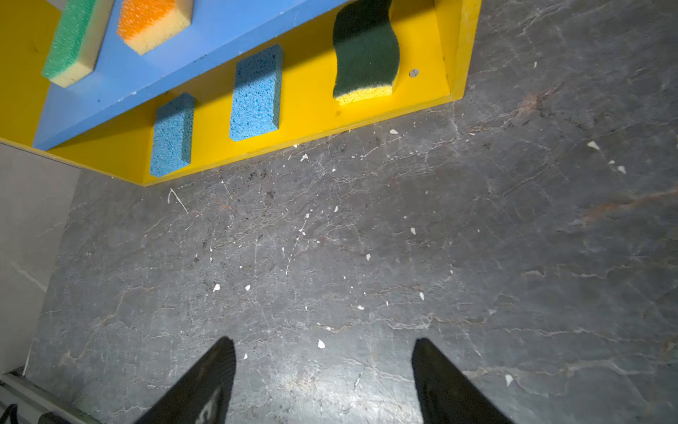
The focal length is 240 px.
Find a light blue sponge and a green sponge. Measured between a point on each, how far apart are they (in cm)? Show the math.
Light blue sponge: pixel (255, 109), depth ≈ 32.0 cm
Green sponge: pixel (363, 37), depth ≈ 26.1 cm
Offset across the image ≈ 14.5 cm
Depth offset = 32.0 - 26.1 = 5.9 cm
Straight-line distance = √(offset across the image² + depth offset²) = √(14.5² + 5.9²) = 15.7 cm
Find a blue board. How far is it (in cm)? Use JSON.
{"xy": [231, 25], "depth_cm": 17.9}
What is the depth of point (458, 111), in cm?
23.9
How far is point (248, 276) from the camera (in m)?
0.30
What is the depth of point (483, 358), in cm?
19.0
